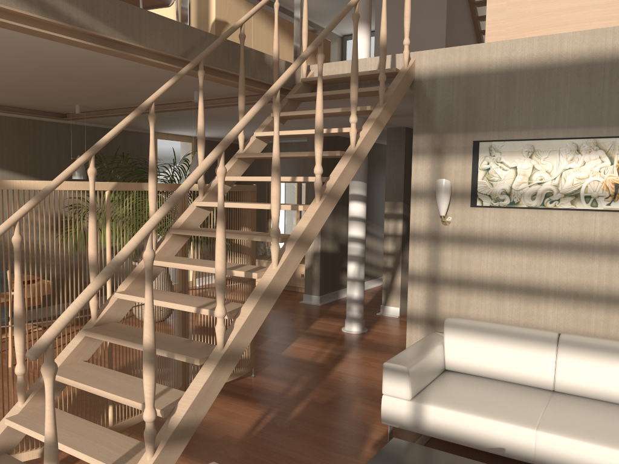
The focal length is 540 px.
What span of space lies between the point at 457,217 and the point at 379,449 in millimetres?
1777

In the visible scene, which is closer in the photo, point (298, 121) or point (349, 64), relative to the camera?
point (349, 64)

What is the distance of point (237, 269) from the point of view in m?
2.86

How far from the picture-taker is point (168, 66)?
3485 millimetres

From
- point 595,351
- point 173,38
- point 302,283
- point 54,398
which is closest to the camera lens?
point 54,398

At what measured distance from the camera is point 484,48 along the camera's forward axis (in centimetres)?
390

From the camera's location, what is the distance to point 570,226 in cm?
367

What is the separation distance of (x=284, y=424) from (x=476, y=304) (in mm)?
1671

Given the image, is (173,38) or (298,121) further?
(298,121)

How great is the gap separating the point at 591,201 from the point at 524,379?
1264 millimetres

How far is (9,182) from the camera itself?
9.21 feet

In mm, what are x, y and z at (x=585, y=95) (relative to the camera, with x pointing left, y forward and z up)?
(-1840, 3574, 909)

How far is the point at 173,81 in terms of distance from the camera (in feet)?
11.0

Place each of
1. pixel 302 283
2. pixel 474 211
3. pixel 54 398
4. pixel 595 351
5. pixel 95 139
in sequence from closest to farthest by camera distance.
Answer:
pixel 54 398 → pixel 595 351 → pixel 474 211 → pixel 95 139 → pixel 302 283

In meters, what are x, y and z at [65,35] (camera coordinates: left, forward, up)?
(1.32, 2.91, 1.07)

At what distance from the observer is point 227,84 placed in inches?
161

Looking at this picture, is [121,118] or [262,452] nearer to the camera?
[262,452]

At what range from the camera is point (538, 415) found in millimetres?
2955

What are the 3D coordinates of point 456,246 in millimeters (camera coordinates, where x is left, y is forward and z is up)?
(-1126, 4101, -109)

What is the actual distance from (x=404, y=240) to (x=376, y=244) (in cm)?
213

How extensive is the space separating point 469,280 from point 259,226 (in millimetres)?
5671

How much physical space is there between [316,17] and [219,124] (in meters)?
5.41

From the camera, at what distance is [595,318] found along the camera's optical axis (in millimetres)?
3622
